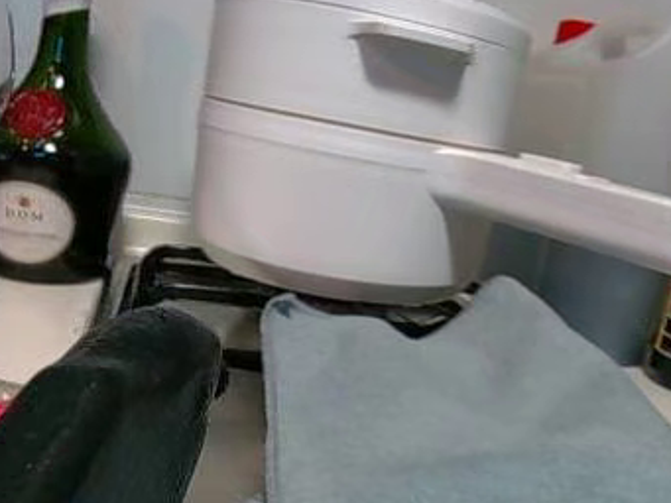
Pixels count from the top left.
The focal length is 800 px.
What's the camera's distance to pixel (628, 342)? Roughly is fine. Reply in plain English.
That's 56 centimetres.

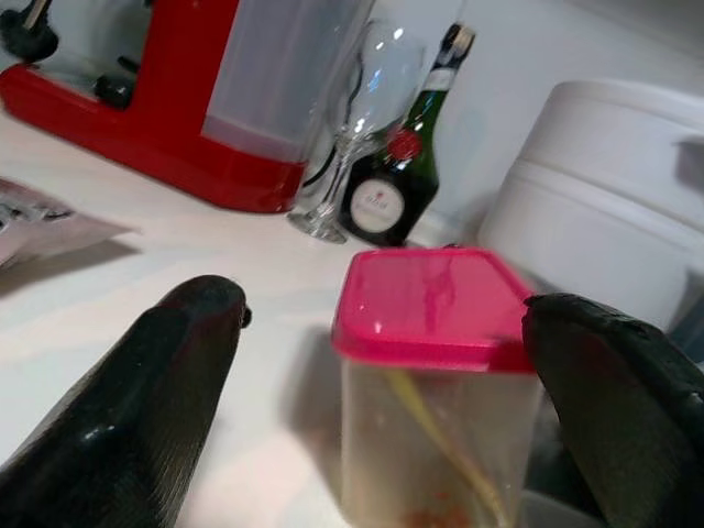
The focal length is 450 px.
What's the camera's distance to pixel (153, 407)? Roughly is fine. Reply in plain English.
That's 6 centimetres.

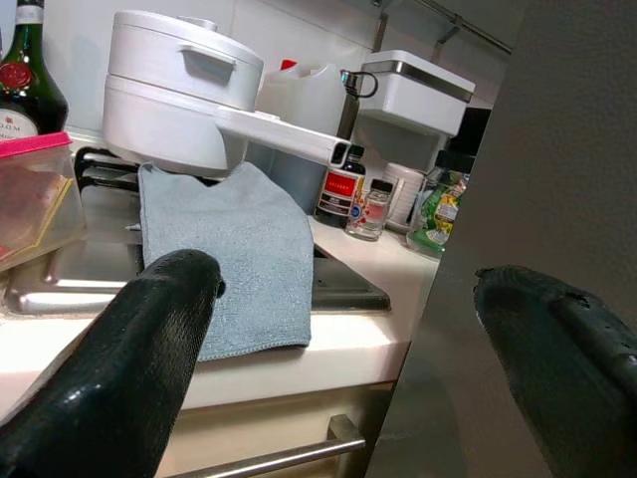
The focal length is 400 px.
What's the camera's distance to pixel (423, 370)? Roughly is fine. Reply in plain English.
That's 26 centimetres.

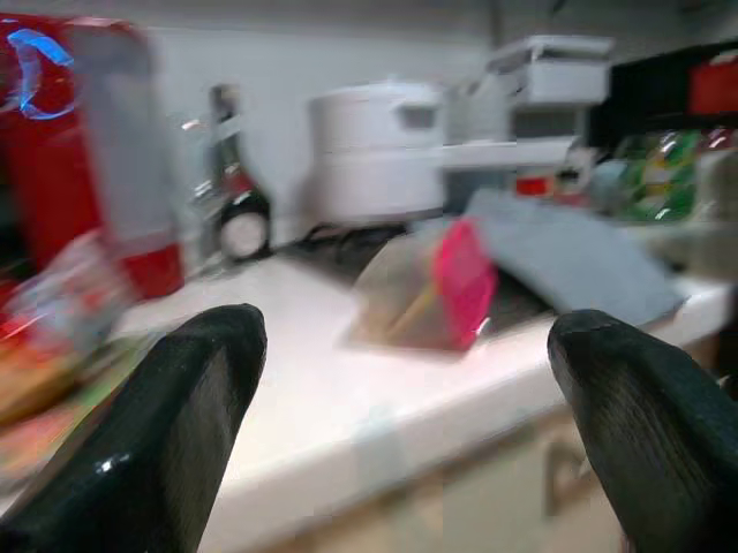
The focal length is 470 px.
What's the camera's distance to pixel (77, 19)? Roughly is fine. Reply in plain English.
That's 43 centimetres.

